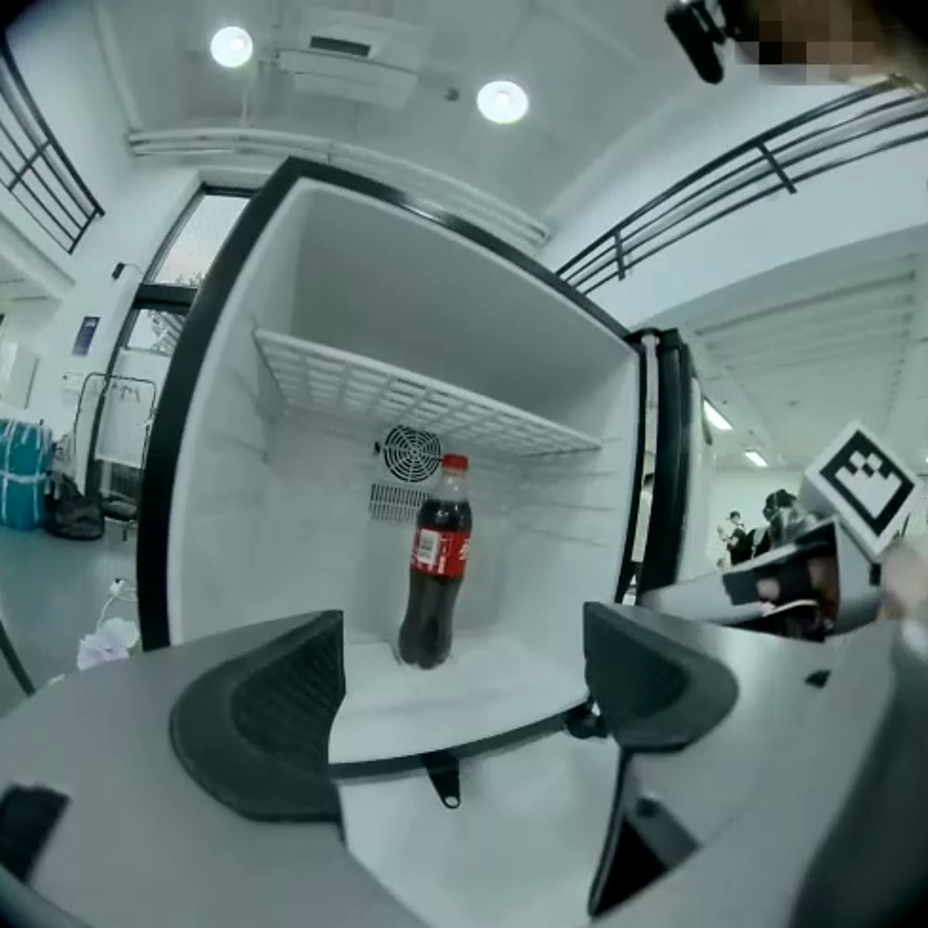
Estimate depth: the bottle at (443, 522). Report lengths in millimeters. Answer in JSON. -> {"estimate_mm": 302}
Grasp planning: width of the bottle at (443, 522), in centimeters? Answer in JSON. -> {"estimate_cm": 5.5}
